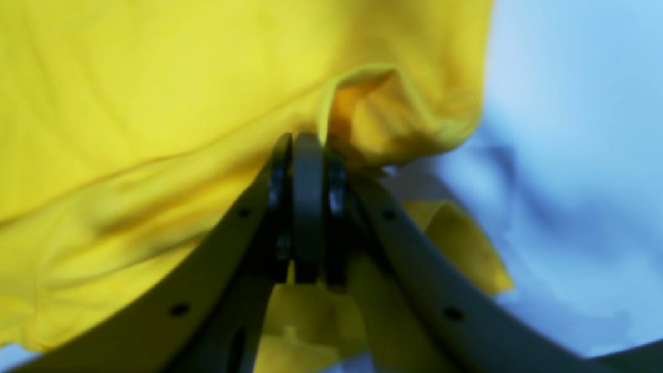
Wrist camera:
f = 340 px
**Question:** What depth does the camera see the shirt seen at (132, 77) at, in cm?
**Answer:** ~13.3 cm.

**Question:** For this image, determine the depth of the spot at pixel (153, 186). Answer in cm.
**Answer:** ~13.7 cm.

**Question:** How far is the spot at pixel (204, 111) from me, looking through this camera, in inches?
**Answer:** ~5.3 in.

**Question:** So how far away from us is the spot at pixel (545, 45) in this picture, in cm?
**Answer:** ~12.9 cm.

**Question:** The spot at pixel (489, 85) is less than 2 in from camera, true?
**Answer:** No.

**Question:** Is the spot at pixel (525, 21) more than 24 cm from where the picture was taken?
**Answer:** No.

